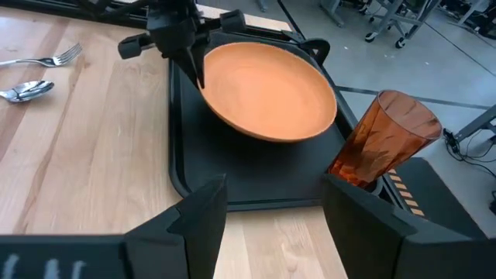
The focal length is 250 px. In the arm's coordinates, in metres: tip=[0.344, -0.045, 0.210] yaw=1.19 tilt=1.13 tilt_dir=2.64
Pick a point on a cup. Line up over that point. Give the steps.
Cup: pixel (384, 139)
Where the gripper would land: below the picture
Error right in the picture ≈ 0.186 m
Error up in the picture ≈ 0.153 m
Picture right, in the arm's axes = (cos(yaw), sin(yaw)) = (cos(1.19), sin(1.19)) = (0.372, 0.928)
Picture up, in the arm's axes = (-sin(yaw), cos(yaw)) = (-0.928, 0.372)
Move = error right · picture right + error up · picture up = 0.186 · (0.372, 0.928) + 0.153 · (-0.928, 0.372) = (-0.073, 0.230) m
New position = tip + move = (0.344, -0.045) + (-0.073, 0.230) = (0.271, 0.185) m
Distance to move = √((-0.073)² + 0.230²) = 0.241 m
Lined up before the move (within 0.02 m)? 0.241 ≥ 0.02, so no
